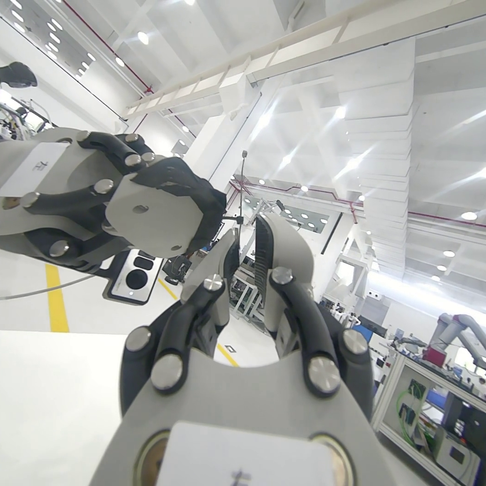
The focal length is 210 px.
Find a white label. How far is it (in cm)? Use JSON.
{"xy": [202, 454], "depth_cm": 4.2}
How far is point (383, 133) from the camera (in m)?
3.551
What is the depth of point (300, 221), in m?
7.267
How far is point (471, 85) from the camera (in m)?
2.660
